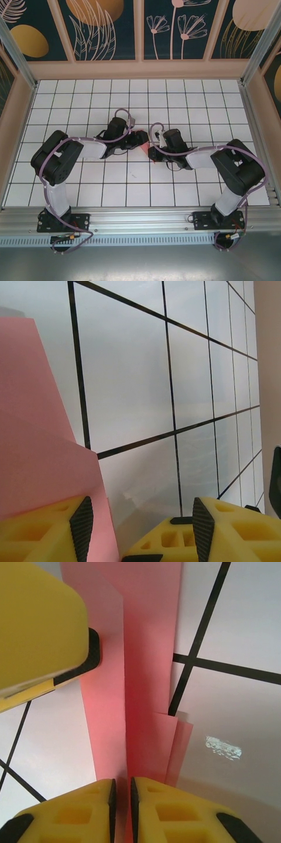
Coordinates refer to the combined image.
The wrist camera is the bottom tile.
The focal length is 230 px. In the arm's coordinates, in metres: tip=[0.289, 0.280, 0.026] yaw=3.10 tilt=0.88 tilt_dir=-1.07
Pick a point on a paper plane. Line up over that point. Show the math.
Paper plane: pixel (148, 649)
Spot straight below the gripper: (126, 790)
Error right in the image ≈ 0.009 m
Error up in the image ≈ 0.063 m
Image right, in the arm's axes = (cos(yaw), sin(yaw)) = (cos(3.10), sin(3.10)) = (-0.999, 0.042)
Image up, in the arm's axes = (-sin(yaw), cos(yaw)) = (-0.042, -0.999)
Move = error right × image right + error up × image up = 0.009 × (-0.999, 0.042) + 0.063 × (-0.042, -0.999) = (-0.012, -0.063) m
New position = tip + move = (0.289, 0.280) + (-0.012, -0.063) = (0.277, 0.217) m
Length of the move = √((-0.012)² + (-0.063)²) = 0.064 m
Lined up before moving (within 0.02 m)? 0.064 ≥ 0.02, so no
